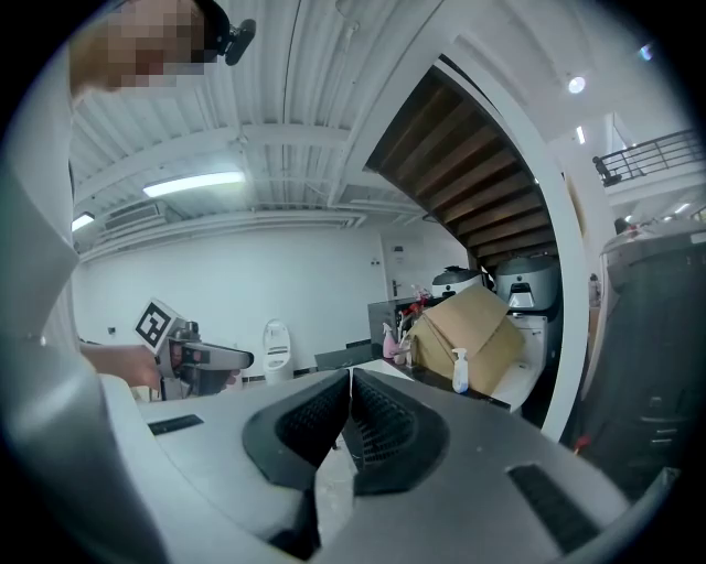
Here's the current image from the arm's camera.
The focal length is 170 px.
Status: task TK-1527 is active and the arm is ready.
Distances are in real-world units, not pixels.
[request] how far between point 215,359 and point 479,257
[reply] ~10.4 feet
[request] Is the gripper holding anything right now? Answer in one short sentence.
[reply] No, the gripper doesn't appear to be holding anything.
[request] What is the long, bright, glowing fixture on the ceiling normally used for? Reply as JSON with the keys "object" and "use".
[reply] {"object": "ceiling light", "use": "lighting the room"}
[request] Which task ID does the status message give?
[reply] Task TK-1527
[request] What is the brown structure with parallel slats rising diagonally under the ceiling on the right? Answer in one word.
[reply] Staircase
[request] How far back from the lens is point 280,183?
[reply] ~6.8 feet
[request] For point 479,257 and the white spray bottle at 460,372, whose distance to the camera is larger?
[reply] Point 479,257
